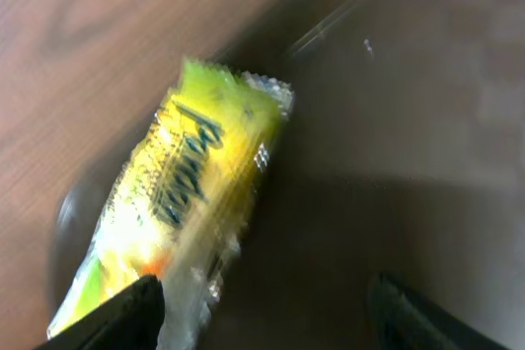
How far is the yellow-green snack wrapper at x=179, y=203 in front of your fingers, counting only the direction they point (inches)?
0.9 in
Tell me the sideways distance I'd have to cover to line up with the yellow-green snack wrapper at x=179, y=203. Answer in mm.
27 mm left
